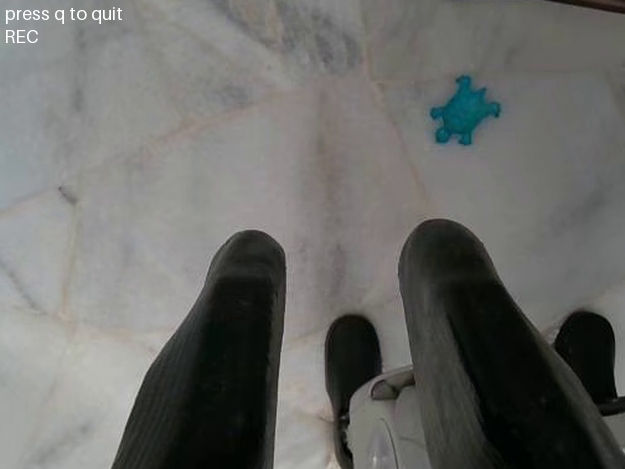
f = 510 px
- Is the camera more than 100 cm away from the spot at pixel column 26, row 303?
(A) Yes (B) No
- (B) No
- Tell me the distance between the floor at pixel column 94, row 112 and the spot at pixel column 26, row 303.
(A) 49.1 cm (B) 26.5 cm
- (B) 26.5 cm
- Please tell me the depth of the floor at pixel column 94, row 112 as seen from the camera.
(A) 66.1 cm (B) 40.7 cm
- (A) 66.1 cm
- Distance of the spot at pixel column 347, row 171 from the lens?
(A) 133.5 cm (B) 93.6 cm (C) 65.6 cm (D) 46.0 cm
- (C) 65.6 cm
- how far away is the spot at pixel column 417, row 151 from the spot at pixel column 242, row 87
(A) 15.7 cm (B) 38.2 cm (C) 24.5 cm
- (C) 24.5 cm
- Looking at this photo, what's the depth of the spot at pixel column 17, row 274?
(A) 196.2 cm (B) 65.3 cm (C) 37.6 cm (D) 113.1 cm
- (B) 65.3 cm
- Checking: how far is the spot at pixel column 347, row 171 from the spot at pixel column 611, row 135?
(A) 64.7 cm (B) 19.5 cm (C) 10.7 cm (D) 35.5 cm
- (D) 35.5 cm
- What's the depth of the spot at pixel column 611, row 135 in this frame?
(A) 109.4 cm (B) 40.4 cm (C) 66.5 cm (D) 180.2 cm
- (C) 66.5 cm
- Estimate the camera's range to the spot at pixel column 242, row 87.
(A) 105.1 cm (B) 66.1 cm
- (B) 66.1 cm
